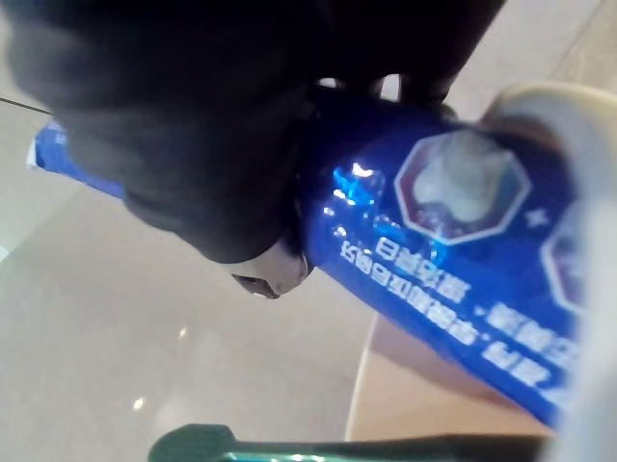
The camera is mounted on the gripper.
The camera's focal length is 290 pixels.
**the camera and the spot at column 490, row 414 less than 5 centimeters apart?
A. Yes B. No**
B. No

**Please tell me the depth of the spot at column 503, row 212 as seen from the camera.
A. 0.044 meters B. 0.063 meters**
B. 0.063 meters

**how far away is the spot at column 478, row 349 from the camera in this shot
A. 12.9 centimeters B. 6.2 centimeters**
B. 6.2 centimeters

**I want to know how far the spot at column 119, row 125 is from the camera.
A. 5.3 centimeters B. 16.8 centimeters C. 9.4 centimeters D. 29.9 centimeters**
A. 5.3 centimeters

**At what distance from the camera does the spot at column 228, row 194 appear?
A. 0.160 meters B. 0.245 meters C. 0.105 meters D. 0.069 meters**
D. 0.069 meters

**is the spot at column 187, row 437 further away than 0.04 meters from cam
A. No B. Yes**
B. Yes

